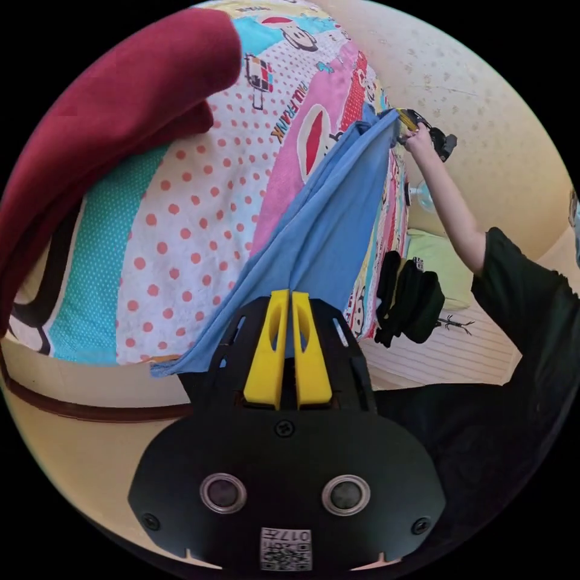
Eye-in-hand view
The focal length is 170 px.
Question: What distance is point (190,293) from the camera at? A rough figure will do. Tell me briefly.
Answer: 12 cm or so.

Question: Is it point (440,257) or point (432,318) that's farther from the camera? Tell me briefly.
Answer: Point (440,257), I'd say.

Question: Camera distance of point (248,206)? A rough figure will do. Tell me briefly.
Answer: Estimated at 15 cm.

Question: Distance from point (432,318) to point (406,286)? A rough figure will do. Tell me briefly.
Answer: Estimated: 20 cm.

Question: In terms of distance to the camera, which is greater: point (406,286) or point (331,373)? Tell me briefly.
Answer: Point (406,286) is deeper.

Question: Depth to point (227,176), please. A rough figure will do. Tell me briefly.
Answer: Point (227,176) sits about 12 cm away.

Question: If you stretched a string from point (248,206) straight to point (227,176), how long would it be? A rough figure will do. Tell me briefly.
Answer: That's roughly 4 cm.

